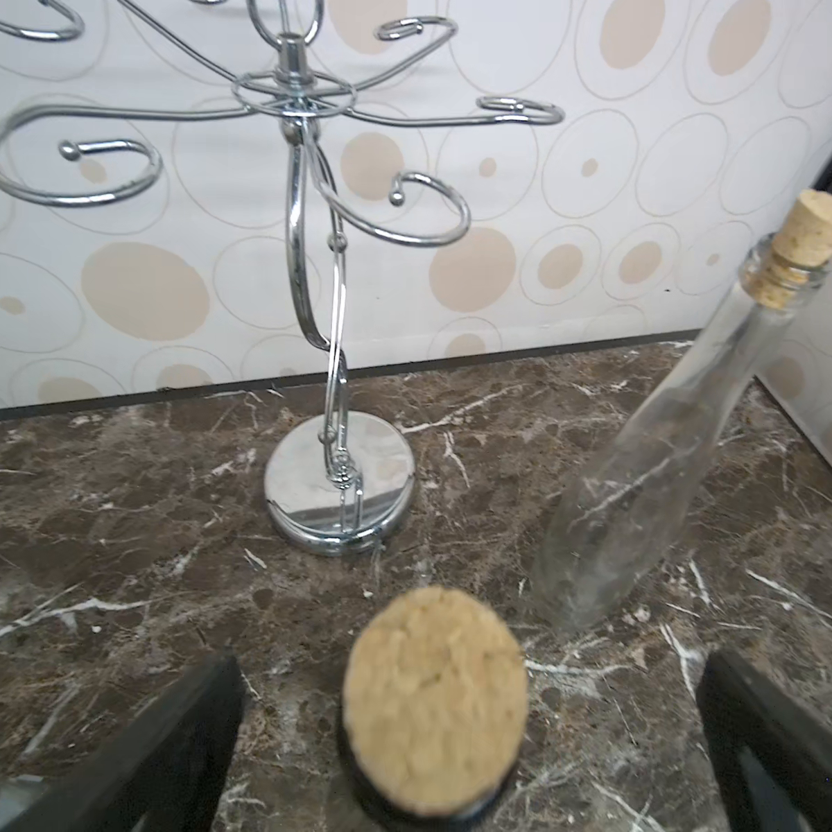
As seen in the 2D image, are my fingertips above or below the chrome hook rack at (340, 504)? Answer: Below.
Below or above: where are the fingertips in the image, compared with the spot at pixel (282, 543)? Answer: Below.
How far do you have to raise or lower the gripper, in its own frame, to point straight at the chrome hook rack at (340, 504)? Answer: Down 17.3 centimetres.
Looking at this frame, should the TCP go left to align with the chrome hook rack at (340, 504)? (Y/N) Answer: Y.
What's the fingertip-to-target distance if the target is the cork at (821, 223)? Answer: 17.7 centimetres.
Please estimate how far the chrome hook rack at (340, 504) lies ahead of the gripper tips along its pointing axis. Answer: 28.2 centimetres.
